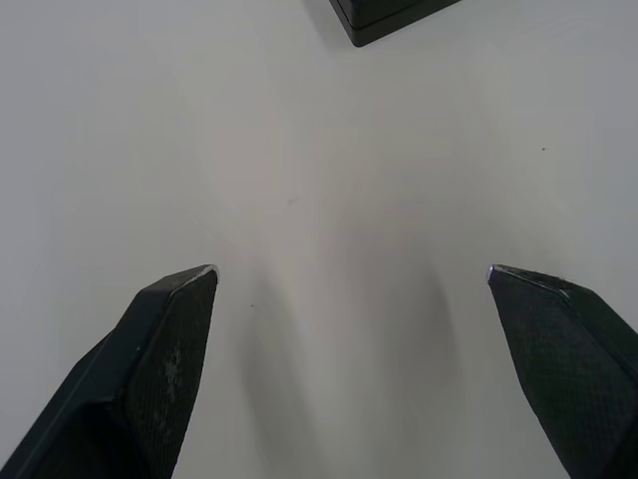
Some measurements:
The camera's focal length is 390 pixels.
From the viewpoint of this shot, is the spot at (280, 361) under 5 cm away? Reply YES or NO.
NO
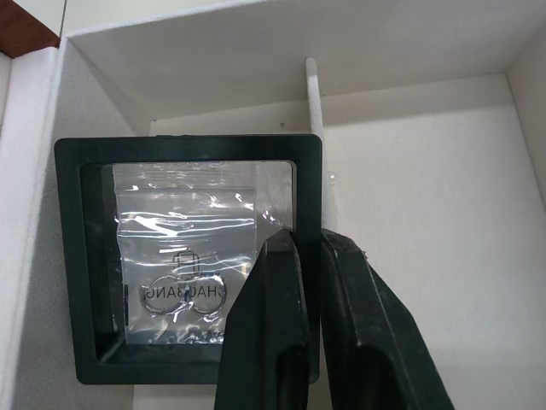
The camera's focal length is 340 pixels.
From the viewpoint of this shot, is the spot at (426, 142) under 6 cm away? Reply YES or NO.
NO
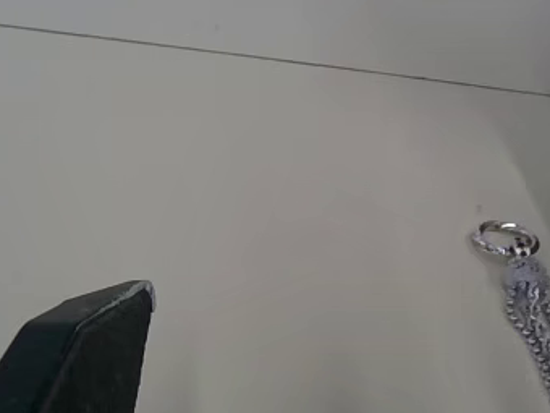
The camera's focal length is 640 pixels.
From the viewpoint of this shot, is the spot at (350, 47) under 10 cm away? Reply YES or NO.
NO
